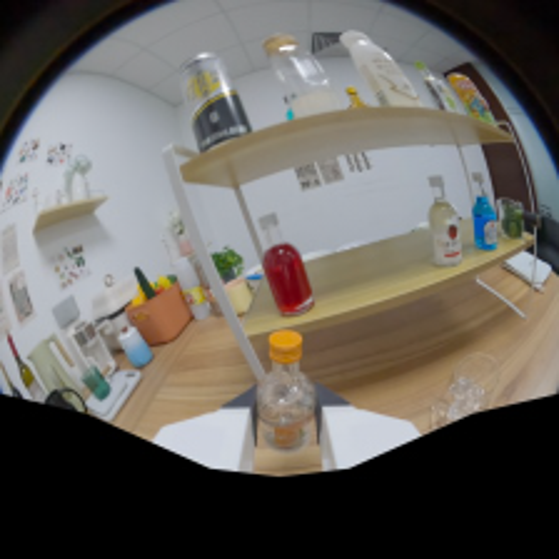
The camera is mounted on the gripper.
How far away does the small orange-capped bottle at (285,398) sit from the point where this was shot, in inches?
Approximately 3.9 in
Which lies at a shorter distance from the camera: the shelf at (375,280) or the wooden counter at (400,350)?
The shelf
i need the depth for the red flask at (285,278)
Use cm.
Approximately 19.9 cm
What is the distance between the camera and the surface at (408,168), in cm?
Approximately 164.8 cm
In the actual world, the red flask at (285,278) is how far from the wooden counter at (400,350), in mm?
Approximately 253 mm
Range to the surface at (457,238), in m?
Approximately 0.167 m
